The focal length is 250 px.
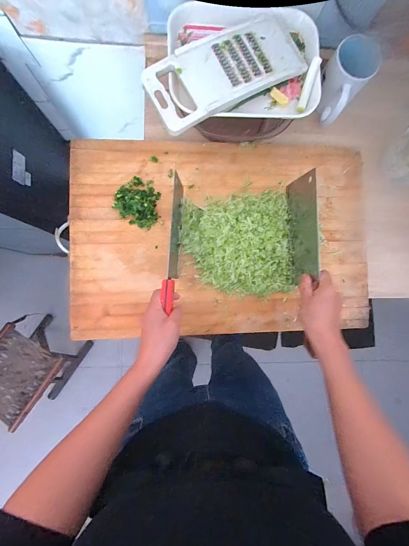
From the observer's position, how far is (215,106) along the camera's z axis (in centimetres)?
38.9

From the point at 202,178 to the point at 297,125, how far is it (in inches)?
9.32

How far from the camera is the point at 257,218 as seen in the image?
1.529 ft

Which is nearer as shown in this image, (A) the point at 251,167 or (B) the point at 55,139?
(A) the point at 251,167

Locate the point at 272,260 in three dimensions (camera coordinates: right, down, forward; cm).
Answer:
(12.7, -2.2, 47.2)

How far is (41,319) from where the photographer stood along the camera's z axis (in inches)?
44.99

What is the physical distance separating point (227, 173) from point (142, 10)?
1.004ft

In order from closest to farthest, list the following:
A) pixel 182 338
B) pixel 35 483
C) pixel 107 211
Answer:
1. pixel 35 483
2. pixel 107 211
3. pixel 182 338

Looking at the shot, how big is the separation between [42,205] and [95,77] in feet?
1.17

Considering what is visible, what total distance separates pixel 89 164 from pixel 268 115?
1.091 feet

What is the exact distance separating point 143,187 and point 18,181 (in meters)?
0.34

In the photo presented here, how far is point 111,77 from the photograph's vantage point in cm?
65.9

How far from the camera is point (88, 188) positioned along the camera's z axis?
0.46 meters

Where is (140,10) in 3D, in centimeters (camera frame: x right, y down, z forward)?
(-11.0, -45.1, 43.3)

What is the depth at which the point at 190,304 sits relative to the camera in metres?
0.48

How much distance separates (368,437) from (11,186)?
0.79 metres

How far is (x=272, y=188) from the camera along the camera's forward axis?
48.9cm

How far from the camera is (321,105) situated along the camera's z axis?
505 millimetres

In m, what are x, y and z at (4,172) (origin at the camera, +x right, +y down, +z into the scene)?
(-0.437, -0.219, 0.551)

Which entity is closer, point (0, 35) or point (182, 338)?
point (0, 35)

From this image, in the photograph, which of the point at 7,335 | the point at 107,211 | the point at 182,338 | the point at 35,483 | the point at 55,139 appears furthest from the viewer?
the point at 182,338

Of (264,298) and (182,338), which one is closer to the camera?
(264,298)

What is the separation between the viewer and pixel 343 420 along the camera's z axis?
305mm
